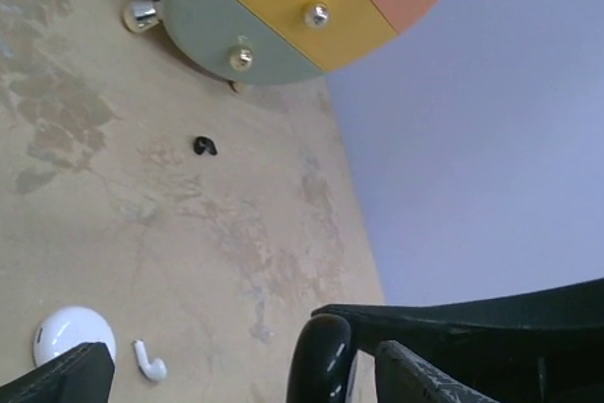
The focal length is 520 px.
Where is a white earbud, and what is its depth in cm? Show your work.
Position in the image: (155, 368)
Endpoints: (133, 348), (163, 378)
Apparent span = √((163 − 133)² + (378 − 348)²) = 42 px
Real span ≈ 2.9 cm
Depth = focal length × real span / apparent span = 520 × 2.9 / 42 = 35.9 cm
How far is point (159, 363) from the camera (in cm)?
35.3
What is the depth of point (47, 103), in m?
0.34
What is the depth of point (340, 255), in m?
0.69
